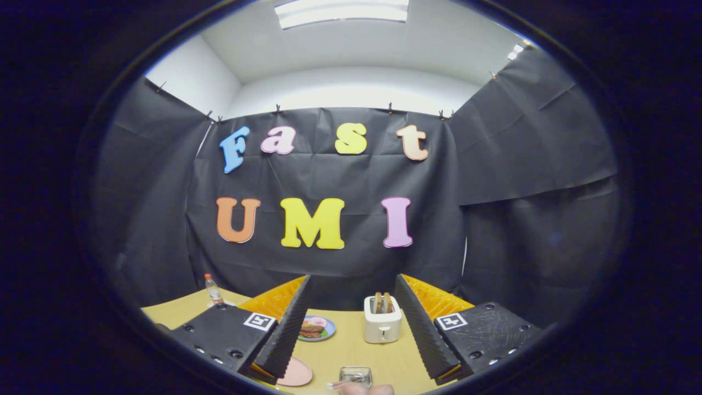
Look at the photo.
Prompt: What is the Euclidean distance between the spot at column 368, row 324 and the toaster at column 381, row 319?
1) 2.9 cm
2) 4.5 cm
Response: 2)

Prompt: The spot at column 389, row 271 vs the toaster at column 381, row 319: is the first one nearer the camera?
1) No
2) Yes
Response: 1)

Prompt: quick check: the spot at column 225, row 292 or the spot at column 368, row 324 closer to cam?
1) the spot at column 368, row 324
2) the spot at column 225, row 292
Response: 1)

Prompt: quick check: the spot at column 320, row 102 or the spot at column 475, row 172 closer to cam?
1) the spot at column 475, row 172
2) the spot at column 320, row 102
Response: 1)

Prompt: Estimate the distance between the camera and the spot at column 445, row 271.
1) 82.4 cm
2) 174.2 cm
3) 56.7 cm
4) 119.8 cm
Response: 1)

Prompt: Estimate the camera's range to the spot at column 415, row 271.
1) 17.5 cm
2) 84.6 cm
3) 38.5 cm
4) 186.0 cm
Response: 2)

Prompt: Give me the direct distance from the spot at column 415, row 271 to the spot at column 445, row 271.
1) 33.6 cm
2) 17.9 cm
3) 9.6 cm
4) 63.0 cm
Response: 2)

